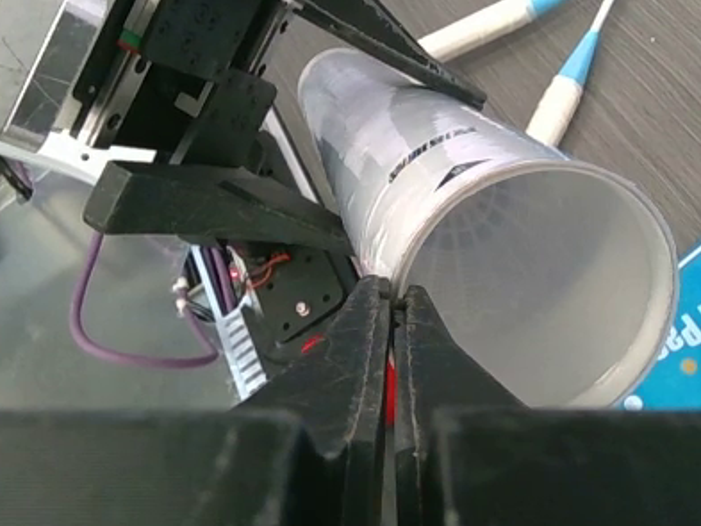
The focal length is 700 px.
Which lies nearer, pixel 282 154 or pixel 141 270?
pixel 282 154

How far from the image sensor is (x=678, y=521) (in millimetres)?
31

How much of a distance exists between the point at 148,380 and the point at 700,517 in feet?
2.07

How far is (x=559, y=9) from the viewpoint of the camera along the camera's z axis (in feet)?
1.77

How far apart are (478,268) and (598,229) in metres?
0.03

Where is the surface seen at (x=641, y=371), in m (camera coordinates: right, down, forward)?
(0.069, 0.026, 0.164)

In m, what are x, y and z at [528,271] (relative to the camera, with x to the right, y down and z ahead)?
(0.047, 0.002, 0.181)

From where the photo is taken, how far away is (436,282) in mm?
180

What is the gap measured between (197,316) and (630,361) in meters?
0.50

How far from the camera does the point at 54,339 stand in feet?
2.30

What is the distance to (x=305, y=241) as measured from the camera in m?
0.26

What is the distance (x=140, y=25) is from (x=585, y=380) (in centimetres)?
16.0

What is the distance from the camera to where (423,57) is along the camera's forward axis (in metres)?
0.25

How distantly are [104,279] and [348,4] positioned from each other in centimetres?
53.2

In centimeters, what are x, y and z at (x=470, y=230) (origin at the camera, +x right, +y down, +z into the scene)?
(3.2, -0.9, 18.5)

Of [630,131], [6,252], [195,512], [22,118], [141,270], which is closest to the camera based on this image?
[195,512]

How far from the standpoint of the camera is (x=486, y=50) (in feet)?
1.85

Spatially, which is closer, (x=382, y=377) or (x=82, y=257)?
(x=382, y=377)

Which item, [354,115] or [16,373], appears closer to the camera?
[354,115]

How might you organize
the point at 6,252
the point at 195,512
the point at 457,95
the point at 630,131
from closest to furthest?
the point at 195,512
the point at 457,95
the point at 630,131
the point at 6,252

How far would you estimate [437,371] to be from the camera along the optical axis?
0.09 meters

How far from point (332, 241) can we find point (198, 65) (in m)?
0.08

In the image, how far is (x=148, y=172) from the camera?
0.722 feet
